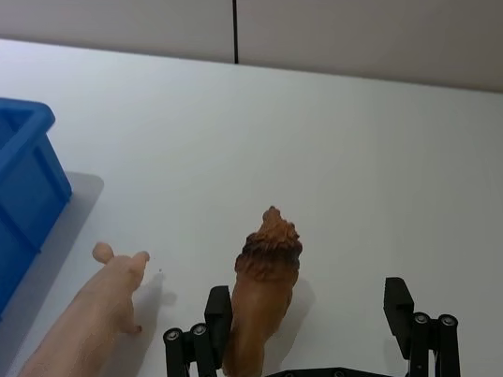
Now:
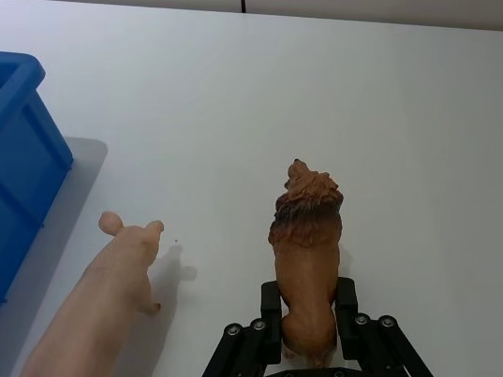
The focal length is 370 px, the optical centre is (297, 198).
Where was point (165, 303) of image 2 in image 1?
[145, 325]
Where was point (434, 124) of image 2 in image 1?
[399, 171]
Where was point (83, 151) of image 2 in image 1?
[81, 184]
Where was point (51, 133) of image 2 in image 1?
[54, 169]
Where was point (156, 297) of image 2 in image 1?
[138, 319]
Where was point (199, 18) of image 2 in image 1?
[195, 66]
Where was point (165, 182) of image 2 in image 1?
[153, 216]
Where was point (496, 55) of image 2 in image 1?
[461, 110]
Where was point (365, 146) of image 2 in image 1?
[336, 189]
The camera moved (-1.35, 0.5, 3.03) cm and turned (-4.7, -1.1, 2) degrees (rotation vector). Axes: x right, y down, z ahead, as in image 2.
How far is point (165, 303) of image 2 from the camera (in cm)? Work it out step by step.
Match in image 1: (145, 325)
Lens distortion: small
With the camera's turn undone = (145, 325) rotated by (4.7, 1.1, -2) degrees = (161, 296)
Parallax in y = 296 − 303 = -7 px, too small to triangulate
Depth ≈ 19.6 cm
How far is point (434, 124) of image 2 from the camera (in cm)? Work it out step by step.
Match in image 1: (399, 171)
Lens distortion: small
With the camera's turn undone = (399, 171) rotated by (4.7, 1.1, -2) degrees = (406, 136)
Parallax in x = 406 − 434 = -28 px
Pixels from centre = 406 − 297 = 109 px
Depth = (focal length × move right − pixels from centre × move ahead) ÷ parallax = (370 × (-1.35) − 109 × 3.03) ÷ (-28) = (-499.5 − 330.27) ÷ (-28) = -829.77 ÷ (-28) = 29.6 cm
